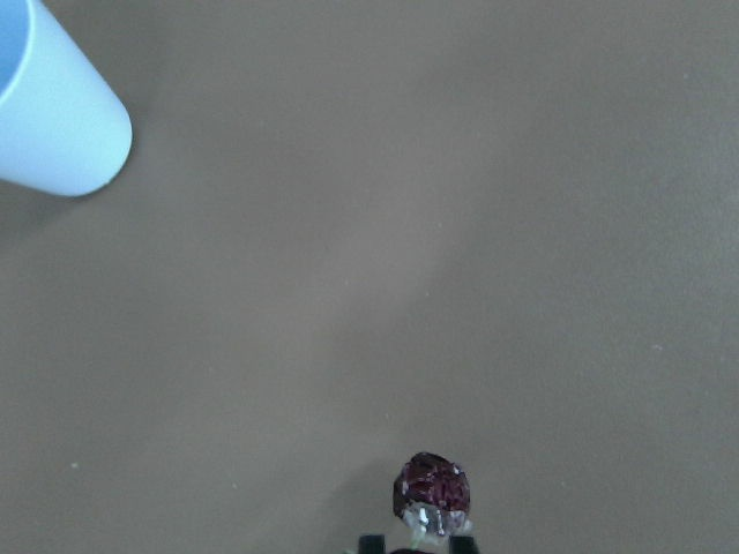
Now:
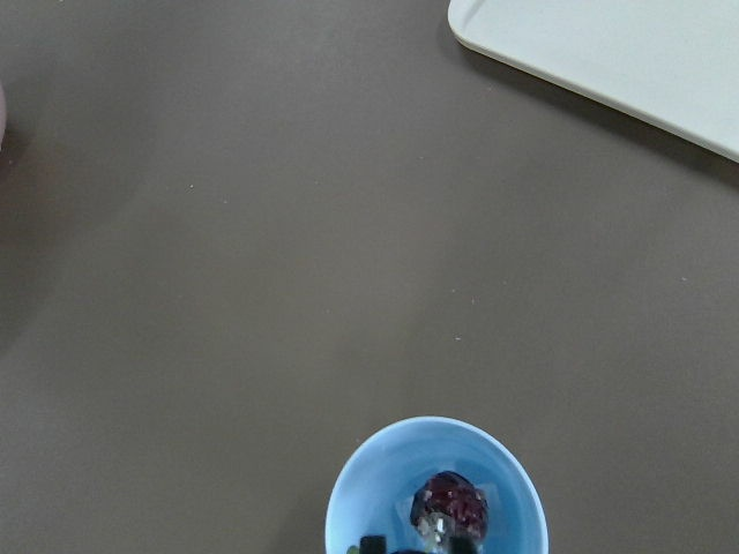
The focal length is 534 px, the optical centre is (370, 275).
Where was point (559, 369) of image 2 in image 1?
[217, 30]
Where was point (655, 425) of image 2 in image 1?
[281, 86]
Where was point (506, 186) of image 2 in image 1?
out of view
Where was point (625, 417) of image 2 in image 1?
[258, 77]
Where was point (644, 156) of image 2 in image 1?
out of view
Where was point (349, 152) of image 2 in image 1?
out of view
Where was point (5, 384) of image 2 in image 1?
out of view
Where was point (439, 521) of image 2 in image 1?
moved
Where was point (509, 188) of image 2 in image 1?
out of view
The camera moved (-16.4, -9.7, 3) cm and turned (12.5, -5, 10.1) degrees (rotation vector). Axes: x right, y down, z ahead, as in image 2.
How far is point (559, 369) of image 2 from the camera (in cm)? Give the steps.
Match in image 1: (217, 30)
Lens distortion: small
Corrected for the turn = (217, 30) rotated by (-12.5, 5, -10.1) degrees = (247, 187)
Parallax in x = 247 - 559 = -312 px
Pixels from centre = 247 - 370 = -123 px
Depth = (focal length * move right - pixels from centre * move ahead) / parallax = (534 * (-16.4) - (-123) * 3) / (-312) = (-8757.6 - (-369)) / (-312) = -8388.6 / (-312) = 26.9 cm
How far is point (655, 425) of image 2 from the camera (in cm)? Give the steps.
Match in image 1: (281, 86)
Lens distortion: small
Corrected for the turn = (281, 86) rotated by (-12.5, 5, -10.1) degrees = (311, 224)
Parallax in x = 311 - 655 = -344 px
Pixels from centre = 311 - 370 = -59 px
Depth = (focal length * move right - pixels from centre * move ahead) / parallax = (534 * (-16.4) - (-59) * 3) / (-344) = (-8757.6 - (-177)) / (-344) = -8580.6 / (-344) = 24.9 cm
